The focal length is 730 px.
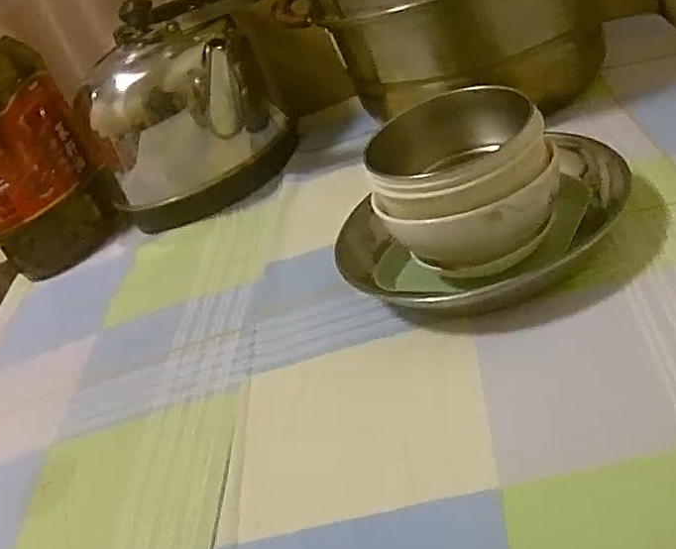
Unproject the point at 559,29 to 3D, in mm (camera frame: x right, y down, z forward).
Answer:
(189, -230, 626)

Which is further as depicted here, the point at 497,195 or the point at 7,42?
the point at 7,42

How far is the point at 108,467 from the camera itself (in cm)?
51.1

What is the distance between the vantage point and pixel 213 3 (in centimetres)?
75.4

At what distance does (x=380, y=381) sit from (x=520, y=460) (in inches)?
4.78

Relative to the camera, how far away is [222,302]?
0.63 meters

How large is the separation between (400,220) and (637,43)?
18.46 inches

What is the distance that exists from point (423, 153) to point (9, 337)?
0.53 m

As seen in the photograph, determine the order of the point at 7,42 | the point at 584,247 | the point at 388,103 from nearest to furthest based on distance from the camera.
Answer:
the point at 584,247 < the point at 388,103 < the point at 7,42

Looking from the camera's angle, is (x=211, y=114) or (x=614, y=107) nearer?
(x=614, y=107)

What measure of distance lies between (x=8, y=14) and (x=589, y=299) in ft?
5.88

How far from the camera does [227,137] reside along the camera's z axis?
0.76m

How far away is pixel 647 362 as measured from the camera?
37.8 cm

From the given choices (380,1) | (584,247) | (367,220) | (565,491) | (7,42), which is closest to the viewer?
(565,491)

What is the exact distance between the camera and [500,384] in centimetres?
41.1

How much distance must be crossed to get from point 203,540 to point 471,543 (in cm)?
16.7

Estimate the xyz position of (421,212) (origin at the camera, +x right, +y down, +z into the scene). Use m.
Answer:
(0.050, -0.038, 0.451)

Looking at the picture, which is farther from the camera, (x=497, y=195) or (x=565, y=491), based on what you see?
(x=497, y=195)

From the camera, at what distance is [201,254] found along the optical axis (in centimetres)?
72.6

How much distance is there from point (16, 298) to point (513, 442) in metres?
0.71

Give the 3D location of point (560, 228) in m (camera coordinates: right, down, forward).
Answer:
(0.147, -0.034, 0.482)

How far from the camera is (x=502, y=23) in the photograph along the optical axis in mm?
614

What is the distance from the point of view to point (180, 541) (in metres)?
0.42
